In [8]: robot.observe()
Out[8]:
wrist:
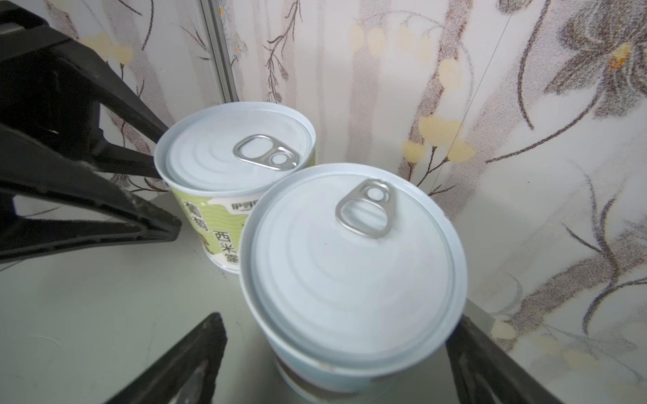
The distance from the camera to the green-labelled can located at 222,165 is 11.0 cm.
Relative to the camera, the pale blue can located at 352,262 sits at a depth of 7.8 cm.
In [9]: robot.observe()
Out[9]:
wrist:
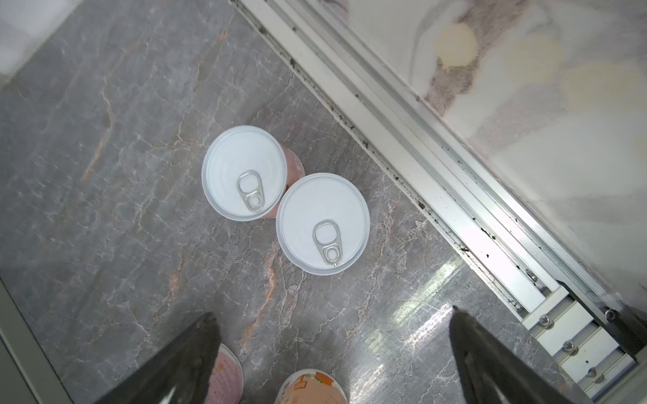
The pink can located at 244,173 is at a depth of 20.3 cm.
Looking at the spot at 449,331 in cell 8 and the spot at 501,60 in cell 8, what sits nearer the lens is the spot at 449,331 in cell 8.
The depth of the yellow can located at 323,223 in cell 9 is 19.1 cm.
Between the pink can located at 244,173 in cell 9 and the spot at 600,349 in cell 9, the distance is 36.8 cm.
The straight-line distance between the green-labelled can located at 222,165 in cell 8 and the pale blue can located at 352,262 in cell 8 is 7.4 cm.
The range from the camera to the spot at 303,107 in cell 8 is 51.4 cm.
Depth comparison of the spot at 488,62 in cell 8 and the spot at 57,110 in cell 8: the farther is the spot at 488,62 in cell 8.
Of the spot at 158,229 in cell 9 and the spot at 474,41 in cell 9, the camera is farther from the spot at 158,229 in cell 9.
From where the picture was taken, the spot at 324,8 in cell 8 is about 36.8 cm away.
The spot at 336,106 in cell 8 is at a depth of 45.0 cm.
